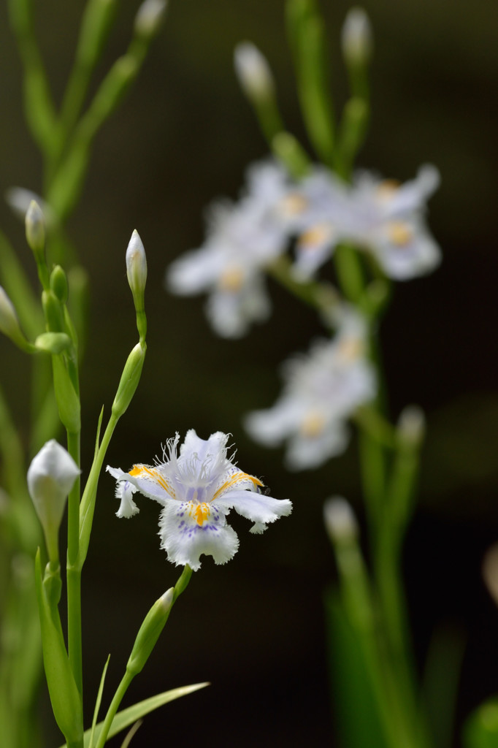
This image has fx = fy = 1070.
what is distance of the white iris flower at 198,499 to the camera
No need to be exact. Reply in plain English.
Depth: 31 centimetres.
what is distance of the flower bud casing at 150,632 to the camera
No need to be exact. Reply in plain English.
Depth: 30 centimetres.
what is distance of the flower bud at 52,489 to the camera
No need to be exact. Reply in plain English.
Depth: 26 centimetres.
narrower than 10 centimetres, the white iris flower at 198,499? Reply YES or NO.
YES
